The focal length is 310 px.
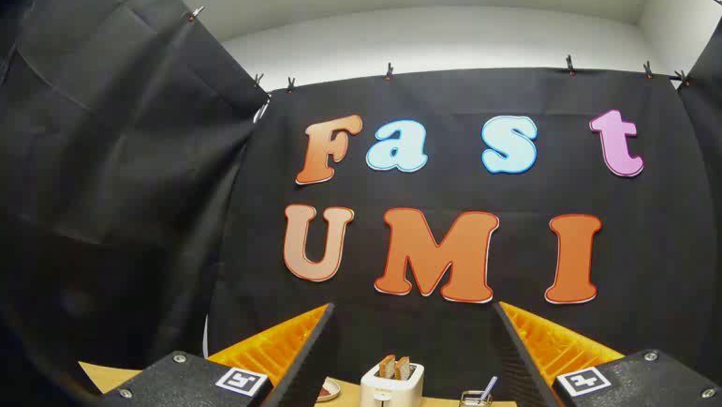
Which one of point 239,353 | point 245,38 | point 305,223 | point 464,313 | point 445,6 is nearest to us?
point 239,353

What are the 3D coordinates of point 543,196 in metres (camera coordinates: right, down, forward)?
(0.477, -0.015, 0.706)

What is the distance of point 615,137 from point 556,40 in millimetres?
1013

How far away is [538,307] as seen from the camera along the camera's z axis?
624 millimetres

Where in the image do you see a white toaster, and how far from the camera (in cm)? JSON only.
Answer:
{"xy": [391, 392], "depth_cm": 46.8}

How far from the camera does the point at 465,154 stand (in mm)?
838

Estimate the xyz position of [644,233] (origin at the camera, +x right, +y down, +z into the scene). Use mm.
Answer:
(731, 112, 548)

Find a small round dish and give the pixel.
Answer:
[329, 391]

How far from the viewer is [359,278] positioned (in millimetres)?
842

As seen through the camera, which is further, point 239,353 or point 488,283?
point 488,283

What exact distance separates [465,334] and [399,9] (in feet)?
6.766

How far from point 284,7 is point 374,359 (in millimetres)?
2347

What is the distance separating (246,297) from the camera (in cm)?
97.6

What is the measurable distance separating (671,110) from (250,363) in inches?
48.65

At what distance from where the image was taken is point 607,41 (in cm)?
109.5

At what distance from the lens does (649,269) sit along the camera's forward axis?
20.19 inches

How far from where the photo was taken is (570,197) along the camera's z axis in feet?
2.211

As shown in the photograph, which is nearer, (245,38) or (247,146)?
(247,146)

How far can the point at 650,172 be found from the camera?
0.578m
